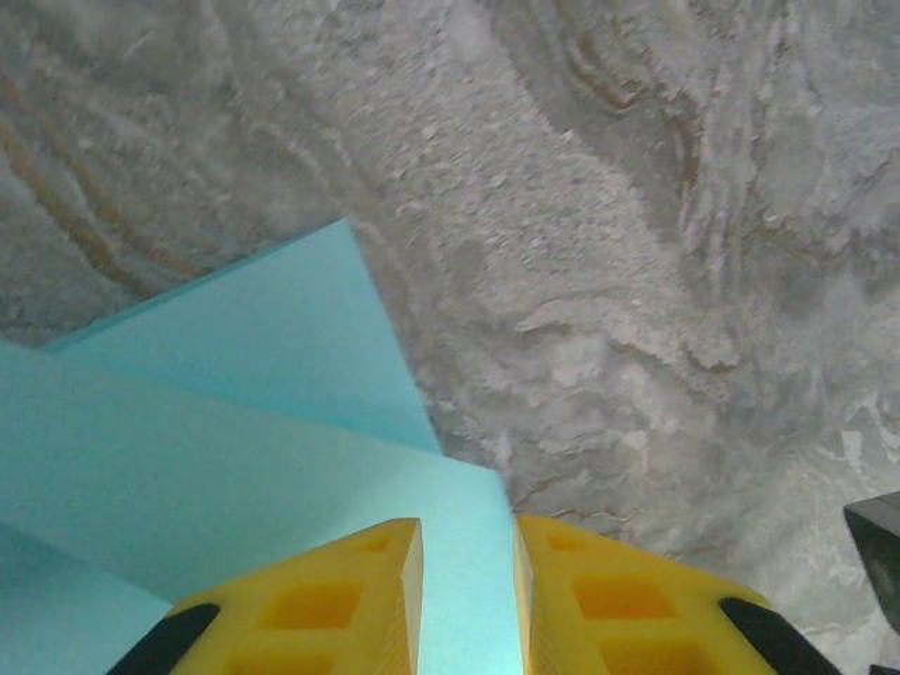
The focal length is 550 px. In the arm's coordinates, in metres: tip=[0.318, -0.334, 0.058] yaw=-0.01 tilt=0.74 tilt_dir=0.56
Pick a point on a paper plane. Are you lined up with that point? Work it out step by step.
Paper plane: pixel (239, 438)
Going straight down, the gripper lands at: (361, 485)
Gap right in the picture ≈ -0.027 m
Gap up in the picture ≈ 0.016 m
Picture right, in the arm's axes = (cos(yaw), sin(yaw)) = (cos(-0.01), sin(-0.01)) = (1.000, -0.010)
Picture up, in the arm's axes = (-sin(yaw), cos(yaw)) = (0.010, 1.000)
Move = gap right × picture right + gap up × picture up = -0.027 × (1.000, -0.010) + 0.016 × (0.010, 1.000) = (-0.027, 0.016) m
New position = tip + move = (0.318, -0.334) + (-0.027, 0.016) = (0.291, -0.318) m
Distance to move = √((-0.027)² + 0.016²) = 0.031 m
Lined up (within 0.02 m)? 0.031 ≥ 0.02, so no
